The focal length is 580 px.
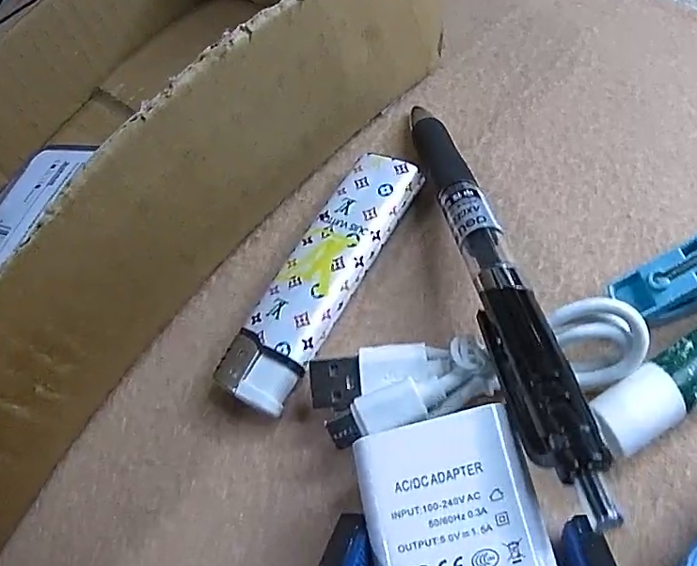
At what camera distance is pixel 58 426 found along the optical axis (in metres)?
0.15

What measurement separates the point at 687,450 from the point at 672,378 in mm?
20

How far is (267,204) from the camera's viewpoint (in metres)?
0.18

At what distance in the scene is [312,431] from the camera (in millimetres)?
145

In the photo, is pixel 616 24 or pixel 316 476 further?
pixel 616 24

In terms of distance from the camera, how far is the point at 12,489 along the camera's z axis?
147mm

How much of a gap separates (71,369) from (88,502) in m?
0.04

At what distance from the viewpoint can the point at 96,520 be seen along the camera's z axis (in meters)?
0.15

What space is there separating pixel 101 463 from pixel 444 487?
0.366 ft

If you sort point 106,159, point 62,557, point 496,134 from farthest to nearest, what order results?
point 496,134 → point 62,557 → point 106,159

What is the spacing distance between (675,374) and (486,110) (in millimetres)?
112

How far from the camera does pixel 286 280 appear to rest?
6.23 inches

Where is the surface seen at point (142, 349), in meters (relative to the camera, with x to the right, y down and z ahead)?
(-0.064, 0.018, 0.171)

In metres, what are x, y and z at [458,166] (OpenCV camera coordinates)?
(0.030, -0.033, 0.159)

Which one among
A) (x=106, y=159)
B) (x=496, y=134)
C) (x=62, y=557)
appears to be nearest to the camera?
(x=106, y=159)

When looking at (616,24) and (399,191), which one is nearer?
(399,191)

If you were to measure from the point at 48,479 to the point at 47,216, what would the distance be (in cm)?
9.0

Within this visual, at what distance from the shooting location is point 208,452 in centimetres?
15.1

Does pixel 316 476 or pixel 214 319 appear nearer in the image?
pixel 316 476

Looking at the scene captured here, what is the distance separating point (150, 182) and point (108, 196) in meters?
0.01

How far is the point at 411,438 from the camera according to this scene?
11.0cm

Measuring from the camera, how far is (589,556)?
8.6 cm

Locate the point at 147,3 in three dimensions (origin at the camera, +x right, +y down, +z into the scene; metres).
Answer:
(-0.108, -0.145, 0.262)
